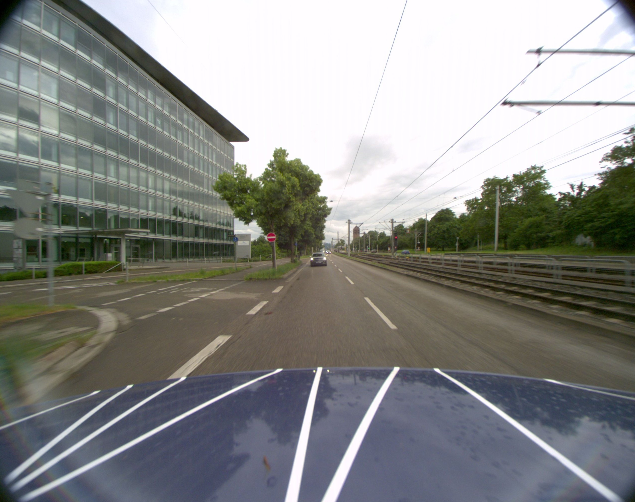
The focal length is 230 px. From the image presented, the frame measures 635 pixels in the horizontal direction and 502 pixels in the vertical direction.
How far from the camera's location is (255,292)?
9.78 meters

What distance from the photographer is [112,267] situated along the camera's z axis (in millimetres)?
21235

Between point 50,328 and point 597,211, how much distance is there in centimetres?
3719

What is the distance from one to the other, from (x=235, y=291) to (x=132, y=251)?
3141cm

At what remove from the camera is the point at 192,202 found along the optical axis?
1764 inches

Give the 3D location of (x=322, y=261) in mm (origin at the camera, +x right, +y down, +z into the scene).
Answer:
(531, 1080, 23138)

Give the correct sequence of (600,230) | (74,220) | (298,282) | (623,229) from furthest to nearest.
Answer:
(74,220) → (600,230) → (623,229) → (298,282)

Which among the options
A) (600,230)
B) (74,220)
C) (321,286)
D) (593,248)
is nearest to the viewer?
(321,286)

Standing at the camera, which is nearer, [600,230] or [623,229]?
[623,229]

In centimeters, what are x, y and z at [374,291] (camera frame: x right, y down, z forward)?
(202, 144, 794)

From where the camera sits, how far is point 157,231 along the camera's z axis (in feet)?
122

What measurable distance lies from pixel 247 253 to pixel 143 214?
52.7 ft

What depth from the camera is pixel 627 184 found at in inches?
1017

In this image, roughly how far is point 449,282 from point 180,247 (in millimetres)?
45840

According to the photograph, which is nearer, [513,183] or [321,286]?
[321,286]

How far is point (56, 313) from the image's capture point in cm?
664

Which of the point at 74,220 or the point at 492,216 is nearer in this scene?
the point at 74,220

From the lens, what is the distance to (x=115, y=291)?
11.4m

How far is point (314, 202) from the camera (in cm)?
2491

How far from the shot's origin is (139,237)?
3381 centimetres

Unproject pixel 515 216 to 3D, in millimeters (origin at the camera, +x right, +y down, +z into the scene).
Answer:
(36161, -6300, 41027)

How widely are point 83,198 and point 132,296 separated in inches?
1102

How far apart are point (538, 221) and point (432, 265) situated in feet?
88.2
